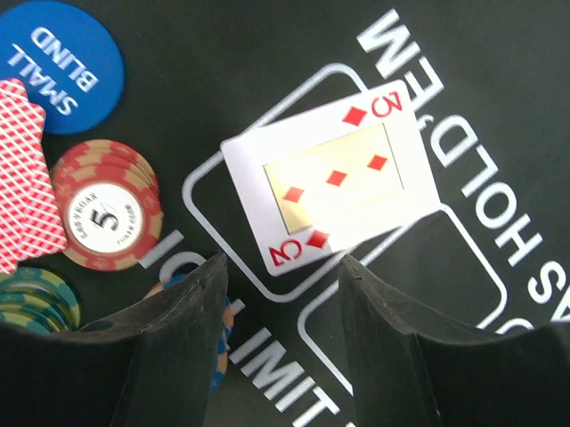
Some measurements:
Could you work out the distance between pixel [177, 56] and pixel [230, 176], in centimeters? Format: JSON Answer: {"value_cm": 5.3}
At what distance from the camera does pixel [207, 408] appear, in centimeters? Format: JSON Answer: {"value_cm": 16.0}
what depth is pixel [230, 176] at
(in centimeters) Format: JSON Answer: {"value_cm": 15.0}
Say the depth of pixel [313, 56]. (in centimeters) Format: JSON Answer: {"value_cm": 15.0}
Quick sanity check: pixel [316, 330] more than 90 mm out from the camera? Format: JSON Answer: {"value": true}
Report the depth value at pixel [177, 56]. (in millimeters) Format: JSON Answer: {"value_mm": 142}
